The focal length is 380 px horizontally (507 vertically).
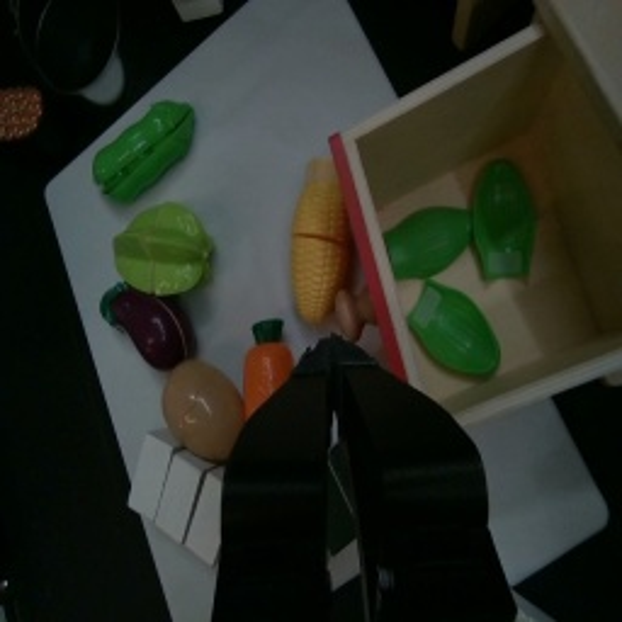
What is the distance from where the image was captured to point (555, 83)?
0.654 feet

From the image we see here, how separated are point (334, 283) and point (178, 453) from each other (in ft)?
0.42

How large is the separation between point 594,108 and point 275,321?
189mm

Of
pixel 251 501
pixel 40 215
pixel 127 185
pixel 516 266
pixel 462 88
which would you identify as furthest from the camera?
pixel 40 215

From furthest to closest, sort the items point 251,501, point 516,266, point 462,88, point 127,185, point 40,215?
point 40,215, point 127,185, point 516,266, point 462,88, point 251,501

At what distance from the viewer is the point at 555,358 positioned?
0.684ft

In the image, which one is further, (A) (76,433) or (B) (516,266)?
(A) (76,433)

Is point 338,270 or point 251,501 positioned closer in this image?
point 251,501

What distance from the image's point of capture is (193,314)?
293 mm

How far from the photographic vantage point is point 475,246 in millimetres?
248

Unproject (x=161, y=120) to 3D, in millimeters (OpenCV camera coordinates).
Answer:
(-114, -107, 286)

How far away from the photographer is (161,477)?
0.795 ft

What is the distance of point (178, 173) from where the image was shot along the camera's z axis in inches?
12.25

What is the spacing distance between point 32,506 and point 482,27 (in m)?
0.44

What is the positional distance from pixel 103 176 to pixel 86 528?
20.3 centimetres

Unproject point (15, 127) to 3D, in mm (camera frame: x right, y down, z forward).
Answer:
(-249, -114, 316)

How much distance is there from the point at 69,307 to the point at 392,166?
10.99 inches

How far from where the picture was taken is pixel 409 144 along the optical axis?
8.28 inches

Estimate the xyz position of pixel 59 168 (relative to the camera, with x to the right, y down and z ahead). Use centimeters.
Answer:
(-23.0, -9.5, 34.3)

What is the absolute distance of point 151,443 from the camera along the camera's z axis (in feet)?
0.81

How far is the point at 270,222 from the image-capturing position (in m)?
0.29

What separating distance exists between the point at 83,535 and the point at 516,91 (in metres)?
0.37

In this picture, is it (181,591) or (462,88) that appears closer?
(462,88)
